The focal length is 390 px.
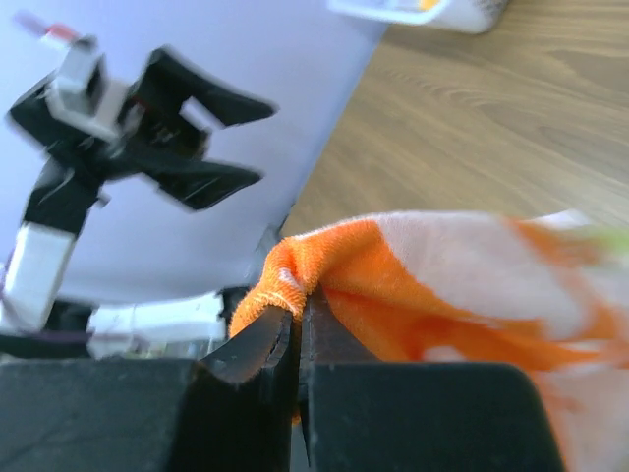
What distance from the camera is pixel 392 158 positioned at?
23.21 inches

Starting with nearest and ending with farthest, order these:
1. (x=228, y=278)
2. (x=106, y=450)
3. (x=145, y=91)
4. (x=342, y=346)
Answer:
(x=106, y=450) < (x=342, y=346) < (x=145, y=91) < (x=228, y=278)

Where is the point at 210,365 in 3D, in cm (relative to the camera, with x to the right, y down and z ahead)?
(-1.9, 2.3, 7.1)

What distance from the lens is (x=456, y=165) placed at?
0.482 m

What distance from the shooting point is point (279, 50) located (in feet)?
2.337

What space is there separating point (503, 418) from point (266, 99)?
786mm

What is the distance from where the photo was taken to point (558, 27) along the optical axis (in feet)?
1.340

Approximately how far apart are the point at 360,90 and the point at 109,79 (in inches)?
18.60

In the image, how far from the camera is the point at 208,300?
61.8 centimetres

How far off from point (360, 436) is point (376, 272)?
13.4 cm

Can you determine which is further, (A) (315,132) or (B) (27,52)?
(A) (315,132)

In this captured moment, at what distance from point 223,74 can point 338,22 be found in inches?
9.19

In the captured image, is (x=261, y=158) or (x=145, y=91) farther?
(x=261, y=158)

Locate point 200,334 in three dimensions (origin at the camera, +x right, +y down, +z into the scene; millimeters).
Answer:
(-181, 150, 608)

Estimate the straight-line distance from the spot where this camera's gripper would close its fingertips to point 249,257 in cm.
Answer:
82.1

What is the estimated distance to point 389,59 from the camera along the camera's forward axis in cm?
65.7

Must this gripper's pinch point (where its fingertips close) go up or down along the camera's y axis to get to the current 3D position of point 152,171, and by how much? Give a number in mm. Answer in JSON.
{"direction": "up", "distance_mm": 79}

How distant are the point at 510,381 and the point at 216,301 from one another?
616 mm

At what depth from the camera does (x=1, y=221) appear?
672mm

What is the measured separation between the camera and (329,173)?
736 mm

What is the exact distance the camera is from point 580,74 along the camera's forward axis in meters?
0.377

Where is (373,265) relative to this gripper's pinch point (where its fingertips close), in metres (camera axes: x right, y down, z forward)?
(0.029, -0.008, 0.013)

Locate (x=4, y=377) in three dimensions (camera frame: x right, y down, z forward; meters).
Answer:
(-0.027, 0.012, 0.033)

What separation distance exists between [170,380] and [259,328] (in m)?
0.063

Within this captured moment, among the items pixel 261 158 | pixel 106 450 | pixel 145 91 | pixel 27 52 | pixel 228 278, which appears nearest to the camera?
pixel 106 450

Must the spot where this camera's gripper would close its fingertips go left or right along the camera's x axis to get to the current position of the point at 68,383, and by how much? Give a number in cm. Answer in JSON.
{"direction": "left", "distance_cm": 1.6}
